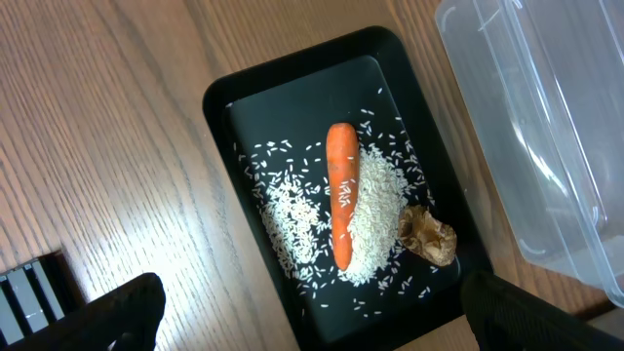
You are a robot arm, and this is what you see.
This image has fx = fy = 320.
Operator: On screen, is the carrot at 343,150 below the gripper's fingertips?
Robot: No.
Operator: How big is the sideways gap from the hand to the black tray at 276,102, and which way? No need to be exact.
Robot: 4 centimetres left.
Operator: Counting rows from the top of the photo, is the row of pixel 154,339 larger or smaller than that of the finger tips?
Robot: Larger.
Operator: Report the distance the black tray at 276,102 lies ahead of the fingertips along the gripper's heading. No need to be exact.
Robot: 24 centimetres.
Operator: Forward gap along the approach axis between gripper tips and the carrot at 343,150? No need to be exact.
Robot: 20 centimetres.
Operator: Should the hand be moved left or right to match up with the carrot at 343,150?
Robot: Right.
